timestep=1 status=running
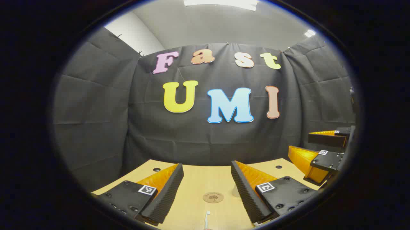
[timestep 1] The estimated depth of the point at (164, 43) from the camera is 195.6 cm.
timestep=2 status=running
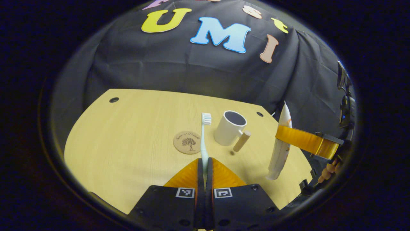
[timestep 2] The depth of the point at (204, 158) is 14.4 cm.
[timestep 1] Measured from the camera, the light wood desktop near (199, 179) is 55.8 cm away.
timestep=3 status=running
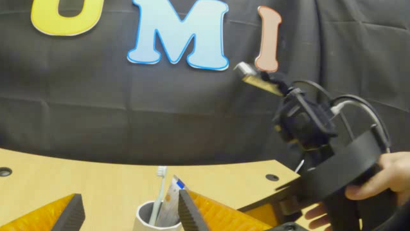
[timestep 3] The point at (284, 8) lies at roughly 93.7 cm from the camera.
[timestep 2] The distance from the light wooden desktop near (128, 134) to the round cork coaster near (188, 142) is 22.0 cm.
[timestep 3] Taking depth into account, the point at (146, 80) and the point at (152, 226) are 61.6 cm apart.
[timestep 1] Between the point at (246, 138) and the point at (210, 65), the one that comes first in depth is the point at (246, 138).
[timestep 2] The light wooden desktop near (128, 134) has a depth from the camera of 28.7 cm.
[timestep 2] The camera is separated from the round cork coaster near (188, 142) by 33.2 cm.
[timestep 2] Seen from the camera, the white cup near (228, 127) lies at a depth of 31.5 cm.
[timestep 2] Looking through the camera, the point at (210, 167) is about 11.7 cm away.
